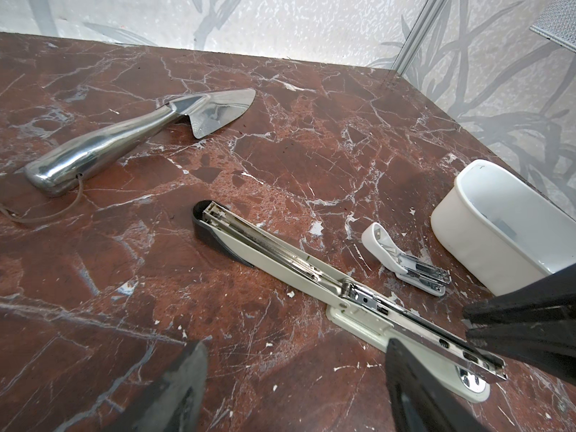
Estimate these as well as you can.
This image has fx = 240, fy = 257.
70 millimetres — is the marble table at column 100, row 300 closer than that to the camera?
no
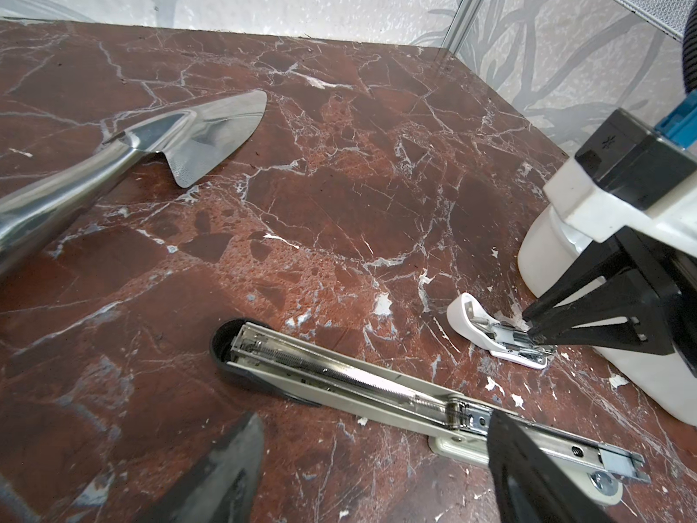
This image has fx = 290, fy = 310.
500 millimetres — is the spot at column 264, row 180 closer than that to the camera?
yes
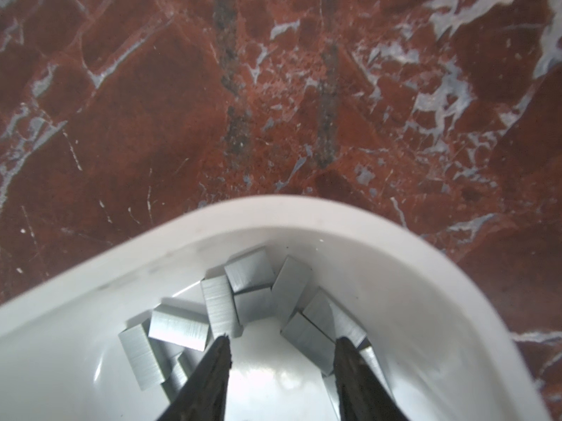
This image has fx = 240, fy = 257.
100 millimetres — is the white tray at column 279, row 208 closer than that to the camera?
yes
